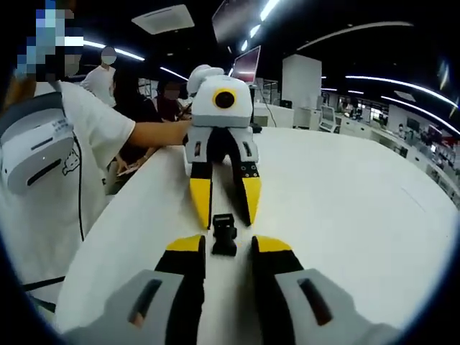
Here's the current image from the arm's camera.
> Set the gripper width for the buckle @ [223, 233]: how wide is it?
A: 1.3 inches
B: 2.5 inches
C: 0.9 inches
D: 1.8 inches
C: 0.9 inches
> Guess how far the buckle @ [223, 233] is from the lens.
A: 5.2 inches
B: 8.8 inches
A: 5.2 inches
